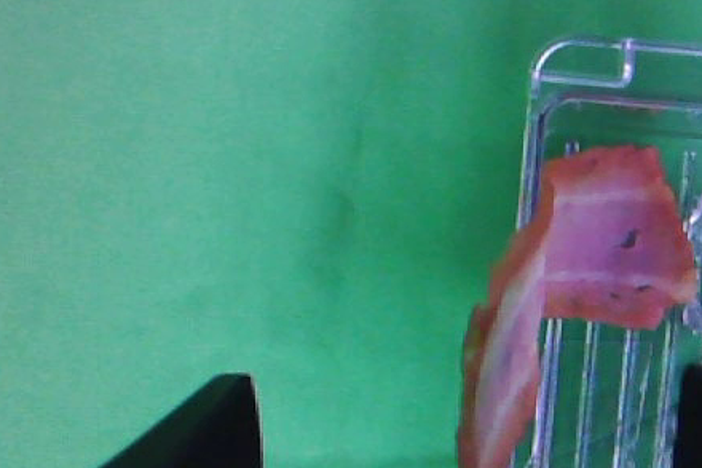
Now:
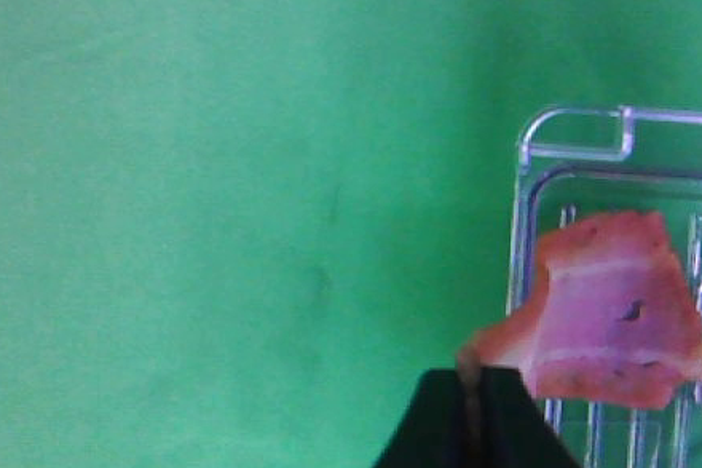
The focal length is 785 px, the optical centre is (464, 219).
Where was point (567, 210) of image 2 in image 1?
[571, 144]
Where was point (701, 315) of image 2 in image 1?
[691, 244]
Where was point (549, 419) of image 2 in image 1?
[550, 337]
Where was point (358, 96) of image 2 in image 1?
[382, 36]
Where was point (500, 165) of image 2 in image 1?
[512, 100]
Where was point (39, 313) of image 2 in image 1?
[86, 229]
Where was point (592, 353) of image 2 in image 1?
[591, 277]
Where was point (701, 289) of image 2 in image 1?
[691, 220]
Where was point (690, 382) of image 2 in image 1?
[679, 305]
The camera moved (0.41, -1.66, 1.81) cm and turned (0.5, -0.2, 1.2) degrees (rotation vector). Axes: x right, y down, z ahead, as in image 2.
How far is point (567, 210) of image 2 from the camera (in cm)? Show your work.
In image 1: (571, 144)
Lens distortion: small
With the camera's turn undone = (571, 144) rotated by (-0.5, 0.2, -1.2) degrees = (572, 149)
Shift in y = 149 − 210 = -61 px
Pixels from centre = 149 − 219 = -70 px
Depth = (focal length × move down − pixels from centre × move ahead) ÷ shift = (785 × (-1.66) − (-70) × 1.81) ÷ (-61) = (-1303.1 − (-126.7)) ÷ (-61) = -1176.4 ÷ (-61) = 19.3 cm
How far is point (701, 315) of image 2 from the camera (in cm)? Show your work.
In image 1: (691, 244)
Lens distortion: small
With the camera's turn undone = (691, 244) rotated by (-0.5, 0.2, -1.2) degrees = (695, 246)
Shift in y = 246 − 315 = -69 px
Pixels from centre = 246 − 219 = 27 px
Depth = (focal length × move down − pixels from centre × move ahead) ÷ shift = (785 × (-1.66) − 27 × 1.81) ÷ (-69) = (-1303.1 − 48.87) ÷ (-69) = -1351.97 ÷ (-69) = 19.6 cm
